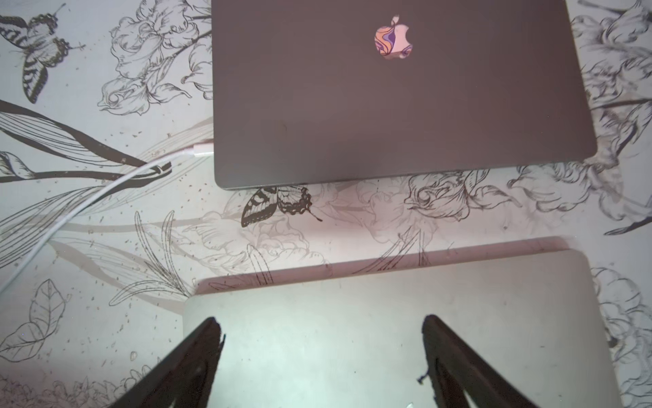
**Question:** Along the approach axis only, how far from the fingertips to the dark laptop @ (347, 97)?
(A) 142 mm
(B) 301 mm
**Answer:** A

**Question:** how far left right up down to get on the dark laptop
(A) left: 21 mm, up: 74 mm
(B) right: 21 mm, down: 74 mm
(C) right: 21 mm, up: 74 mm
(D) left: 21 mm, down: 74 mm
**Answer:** C

